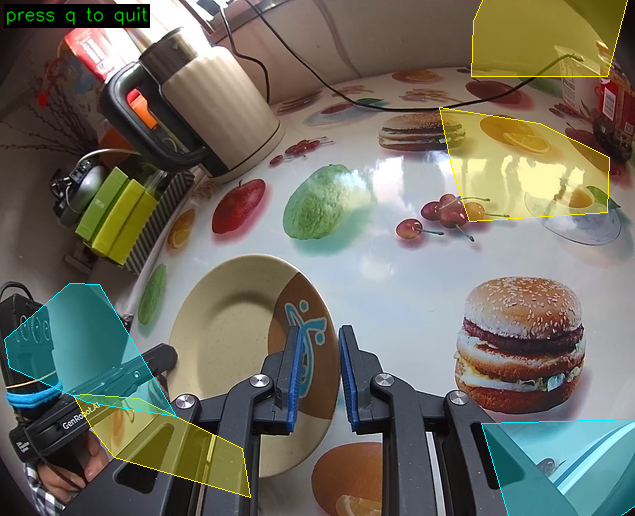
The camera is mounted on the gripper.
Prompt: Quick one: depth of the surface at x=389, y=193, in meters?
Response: 0.187

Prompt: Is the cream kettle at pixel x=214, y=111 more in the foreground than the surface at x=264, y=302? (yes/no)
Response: No.

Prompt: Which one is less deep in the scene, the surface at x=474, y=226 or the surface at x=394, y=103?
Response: surface at x=474, y=226

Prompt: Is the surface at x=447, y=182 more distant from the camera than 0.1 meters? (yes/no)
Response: Yes.

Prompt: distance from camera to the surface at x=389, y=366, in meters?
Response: 0.130

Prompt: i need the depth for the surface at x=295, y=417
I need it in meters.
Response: 0.072

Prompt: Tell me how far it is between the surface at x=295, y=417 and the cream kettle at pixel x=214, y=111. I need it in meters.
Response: 0.315

